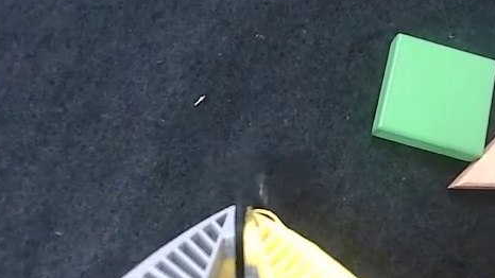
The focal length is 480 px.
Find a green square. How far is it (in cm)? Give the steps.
Location: (438, 87)
Endpoints: (382, 83), (489, 111)
Apparent size = sqrt((489 - 382)^2 + (111 - 83)^2) = 111 px
True size: about 3.5 cm
Distance from the camera = focal length * true size / apparent size = 480 * 3.5 / 111 = 15.1 cm
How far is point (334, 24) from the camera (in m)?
0.169
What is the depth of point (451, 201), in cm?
15.7
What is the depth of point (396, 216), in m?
0.155
